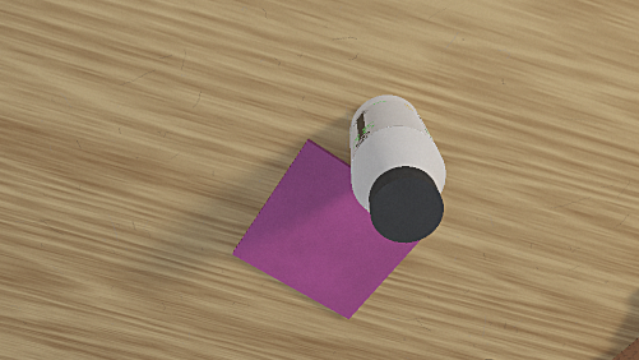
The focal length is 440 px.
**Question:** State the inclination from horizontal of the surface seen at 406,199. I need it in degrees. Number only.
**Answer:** 0

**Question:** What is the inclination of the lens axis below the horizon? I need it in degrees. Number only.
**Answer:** 67

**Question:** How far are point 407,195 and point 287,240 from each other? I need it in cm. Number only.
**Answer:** 15.5

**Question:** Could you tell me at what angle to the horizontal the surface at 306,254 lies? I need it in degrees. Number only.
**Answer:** 0

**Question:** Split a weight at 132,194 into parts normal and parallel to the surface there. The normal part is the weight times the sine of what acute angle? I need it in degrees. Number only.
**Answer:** 90

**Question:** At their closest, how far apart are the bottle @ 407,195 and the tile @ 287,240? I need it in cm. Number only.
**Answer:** 0.9

